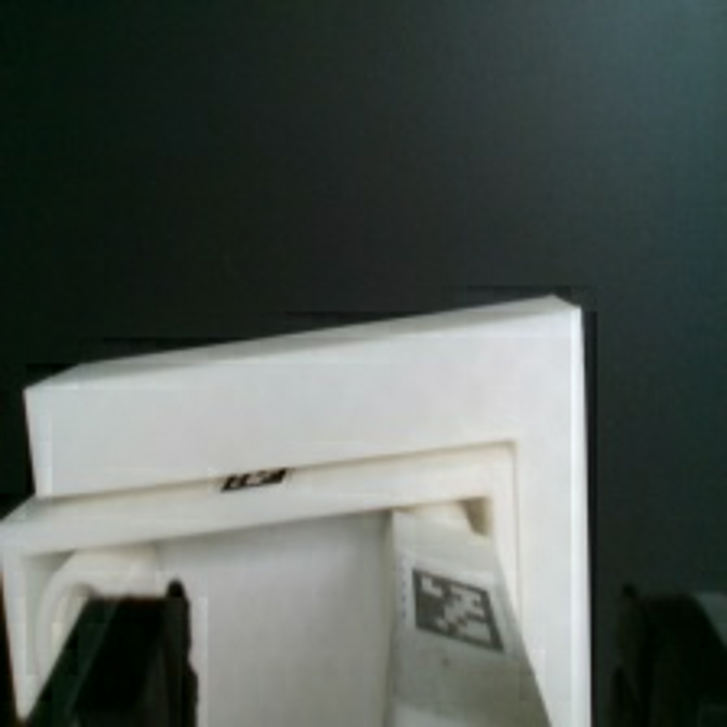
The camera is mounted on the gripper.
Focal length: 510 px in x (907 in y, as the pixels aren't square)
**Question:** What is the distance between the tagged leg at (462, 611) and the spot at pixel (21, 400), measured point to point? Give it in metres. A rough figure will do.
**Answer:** 0.16 metres

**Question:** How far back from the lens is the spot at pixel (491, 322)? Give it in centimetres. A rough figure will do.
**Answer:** 15 centimetres

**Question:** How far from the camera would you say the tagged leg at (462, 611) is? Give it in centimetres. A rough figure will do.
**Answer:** 13 centimetres

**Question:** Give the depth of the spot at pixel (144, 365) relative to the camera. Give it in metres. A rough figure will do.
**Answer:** 0.17 metres

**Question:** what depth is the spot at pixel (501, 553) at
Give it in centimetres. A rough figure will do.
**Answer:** 15 centimetres

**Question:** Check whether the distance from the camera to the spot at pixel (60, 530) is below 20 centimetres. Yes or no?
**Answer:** yes

